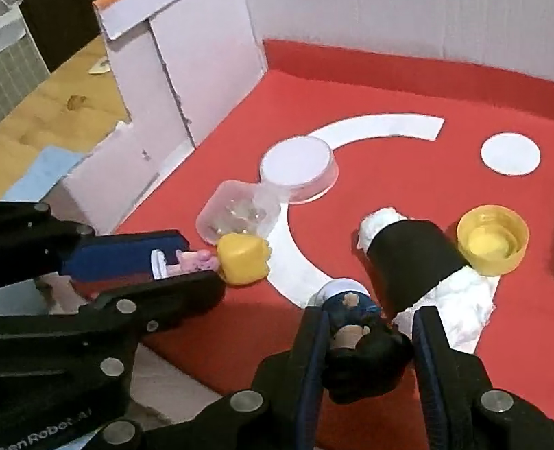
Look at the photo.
> Which is nearer to the camera, would you say: the spot at pixel (414, 97) or the spot at pixel (524, 445)?
the spot at pixel (524, 445)
> Give me the range from the camera to the spot at pixel (174, 318). Measure in cm.
15.2 centimetres
> How far away from the viewer does the spot at pixel (317, 95) sit (cm)?
26.7 centimetres
> Let me know the depth of the spot at pixel (220, 27). Measure in cm.
25.4 centimetres
> depth of the spot at pixel (447, 62) relative to the spot at pixel (539, 300), how much more
Measure in cm.
7.3 centimetres
